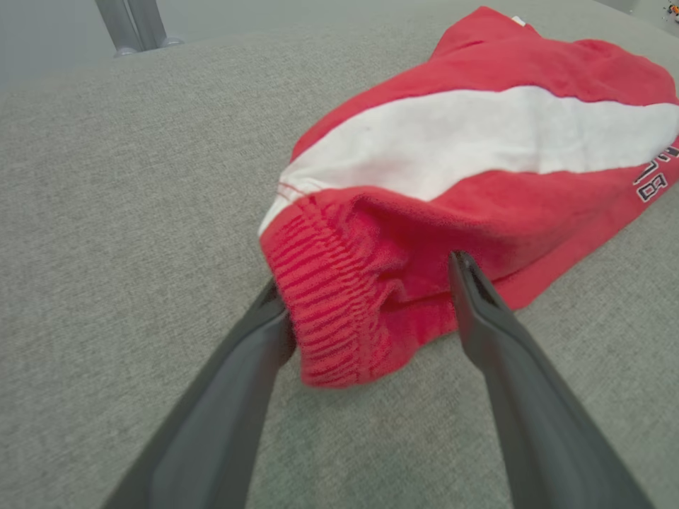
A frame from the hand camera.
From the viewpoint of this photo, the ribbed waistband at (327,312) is 8.8 cm away.
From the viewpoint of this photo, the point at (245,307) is 13.7 cm away.
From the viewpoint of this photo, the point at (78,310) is 13.5 cm away.
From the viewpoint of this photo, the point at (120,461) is 11.0 cm away.
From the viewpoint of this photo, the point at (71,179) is 17.4 cm away.
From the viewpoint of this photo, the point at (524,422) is 6.0 cm away.
